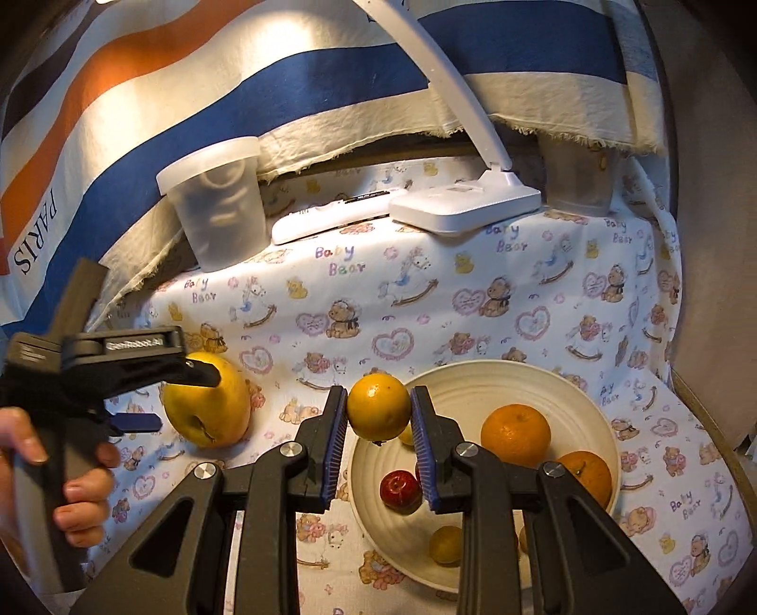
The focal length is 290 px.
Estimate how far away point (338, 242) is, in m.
0.218
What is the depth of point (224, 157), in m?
0.182
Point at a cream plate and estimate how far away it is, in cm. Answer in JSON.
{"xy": [466, 391], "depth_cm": 24.1}
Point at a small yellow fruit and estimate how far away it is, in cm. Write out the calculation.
Location: (377, 400)
Edge pixels: (378, 373), (378, 442)
Span in the image = 442 − 373 = 69 px
Physical span ≈ 2.8 cm
Distance from the camera = focal length × physical span ÷ span in the image = 290 × 2.8 ÷ 69 = 11.8 cm
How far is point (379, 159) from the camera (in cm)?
28.3
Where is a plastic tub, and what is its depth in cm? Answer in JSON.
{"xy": [211, 188], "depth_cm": 19.2}
